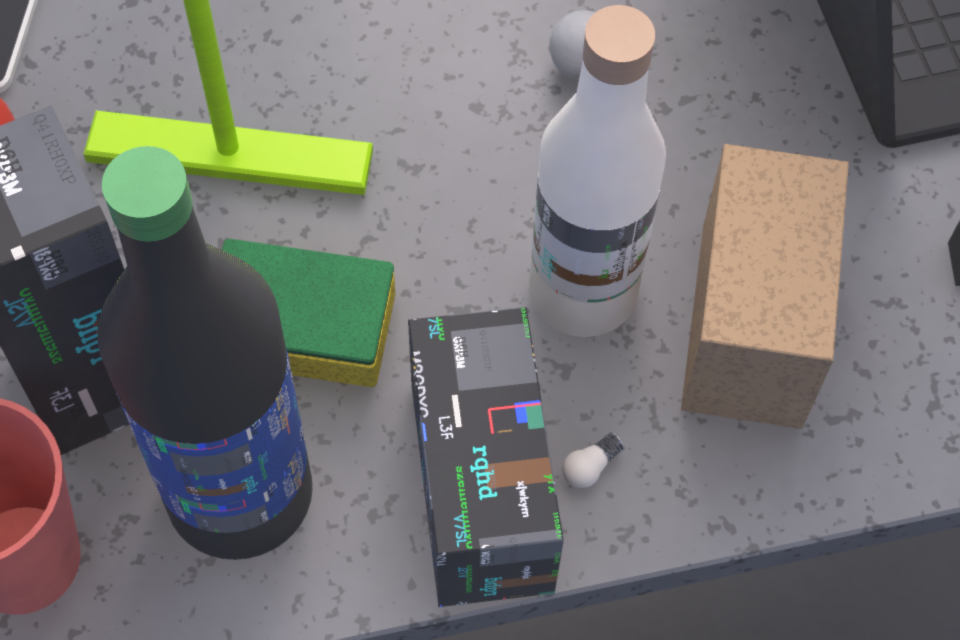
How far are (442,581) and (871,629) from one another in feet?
3.286

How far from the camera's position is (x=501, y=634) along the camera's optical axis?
1.699 meters

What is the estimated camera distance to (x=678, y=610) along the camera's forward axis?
171.2cm

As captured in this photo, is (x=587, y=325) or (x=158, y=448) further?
(x=587, y=325)

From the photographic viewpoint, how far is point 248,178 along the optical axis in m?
0.955

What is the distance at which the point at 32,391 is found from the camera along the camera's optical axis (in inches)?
32.04

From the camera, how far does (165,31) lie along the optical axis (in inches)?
39.64

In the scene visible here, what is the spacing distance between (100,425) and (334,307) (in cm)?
13.5

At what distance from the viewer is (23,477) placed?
2.750ft

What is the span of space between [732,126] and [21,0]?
42.6 cm

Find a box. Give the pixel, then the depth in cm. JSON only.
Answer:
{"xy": [55, 281], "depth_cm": 74.5}

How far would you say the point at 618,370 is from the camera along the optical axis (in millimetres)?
910

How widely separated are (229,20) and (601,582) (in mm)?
406

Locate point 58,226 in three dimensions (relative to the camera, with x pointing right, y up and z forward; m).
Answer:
(-0.180, 0.040, 0.723)

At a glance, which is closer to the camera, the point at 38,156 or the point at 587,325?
the point at 38,156

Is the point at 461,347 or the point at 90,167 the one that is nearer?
the point at 461,347

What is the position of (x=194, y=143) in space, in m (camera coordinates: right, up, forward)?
(-0.161, 0.100, 0.957)

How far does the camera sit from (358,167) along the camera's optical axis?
0.951 m
